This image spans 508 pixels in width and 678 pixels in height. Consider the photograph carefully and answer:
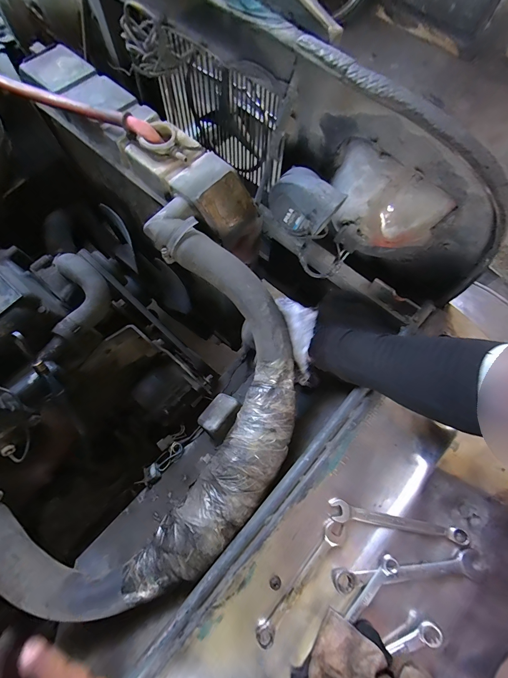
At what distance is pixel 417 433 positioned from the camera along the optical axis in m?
0.413

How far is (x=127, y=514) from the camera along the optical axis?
0.519 metres

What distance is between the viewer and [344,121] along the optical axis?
15.57 inches

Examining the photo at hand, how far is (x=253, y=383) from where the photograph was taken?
424mm

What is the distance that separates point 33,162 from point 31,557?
3.183 ft

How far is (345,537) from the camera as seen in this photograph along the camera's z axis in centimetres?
36.6

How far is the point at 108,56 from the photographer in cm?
63.3

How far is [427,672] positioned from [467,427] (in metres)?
0.262

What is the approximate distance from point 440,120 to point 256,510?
0.463 meters

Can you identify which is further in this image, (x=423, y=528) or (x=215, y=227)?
(x=215, y=227)

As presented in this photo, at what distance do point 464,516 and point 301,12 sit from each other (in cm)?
62.7

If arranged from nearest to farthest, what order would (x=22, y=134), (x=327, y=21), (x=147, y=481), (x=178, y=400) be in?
(x=327, y=21) → (x=147, y=481) → (x=178, y=400) → (x=22, y=134)

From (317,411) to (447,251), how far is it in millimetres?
292

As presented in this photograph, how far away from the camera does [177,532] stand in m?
0.366

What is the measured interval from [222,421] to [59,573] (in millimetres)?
275

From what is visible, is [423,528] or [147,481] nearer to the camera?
[423,528]

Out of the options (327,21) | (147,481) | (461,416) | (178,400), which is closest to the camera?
(461,416)

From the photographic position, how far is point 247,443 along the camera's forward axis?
0.385m

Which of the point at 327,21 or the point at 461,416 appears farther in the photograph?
the point at 327,21

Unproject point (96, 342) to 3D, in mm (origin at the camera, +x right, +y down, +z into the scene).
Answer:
(-299, 6, 581)

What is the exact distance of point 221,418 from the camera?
1.523ft

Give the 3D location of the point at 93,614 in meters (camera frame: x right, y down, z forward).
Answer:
(-0.185, 0.318, 0.354)

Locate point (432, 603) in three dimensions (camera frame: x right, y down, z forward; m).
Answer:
(0.214, 0.316, 0.368)
